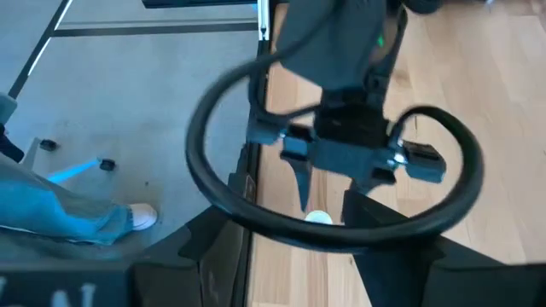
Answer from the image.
1. What distance is the spot at (14,136) from the camera at?
153 cm
2. Which is closer: the spot at (229,284), the spot at (65,67)?
The spot at (229,284)
3. Tell which is farther away: the spot at (277,80) or the spot at (110,270).
The spot at (277,80)
4. How far is the spot at (73,97) from me, looking through this camera?
162 cm
5. What distance is the spot at (152,167) from the camera at?
137 cm
6. In three-dimensional space, how far apart are the spot at (65,67) and the spot at (110,270)?
222 cm
